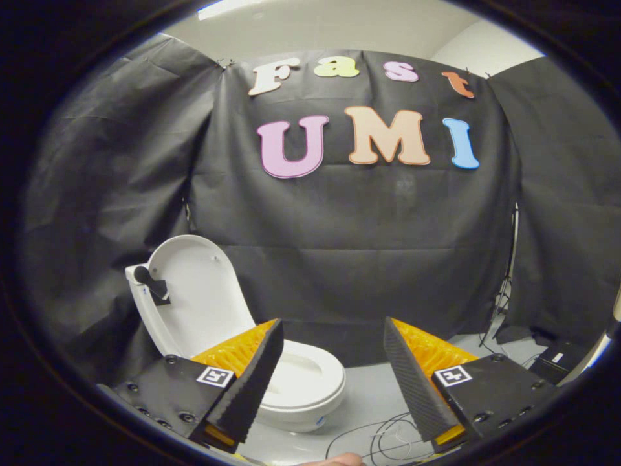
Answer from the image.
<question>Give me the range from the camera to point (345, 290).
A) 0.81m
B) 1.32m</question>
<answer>A</answer>
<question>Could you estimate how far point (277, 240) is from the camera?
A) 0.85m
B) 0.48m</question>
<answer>A</answer>
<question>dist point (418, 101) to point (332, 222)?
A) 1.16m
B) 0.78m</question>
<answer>B</answer>
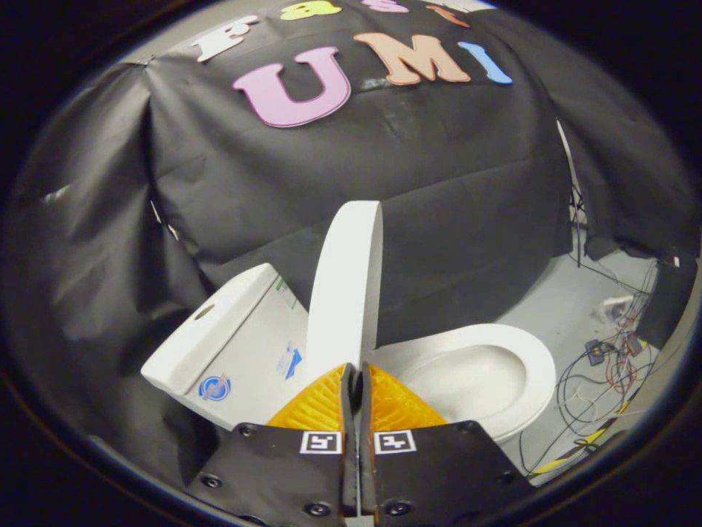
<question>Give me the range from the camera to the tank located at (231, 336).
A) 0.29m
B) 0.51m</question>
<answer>A</answer>
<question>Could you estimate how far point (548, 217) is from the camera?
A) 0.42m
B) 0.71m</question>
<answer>B</answer>
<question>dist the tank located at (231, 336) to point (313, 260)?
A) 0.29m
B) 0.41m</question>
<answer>B</answer>
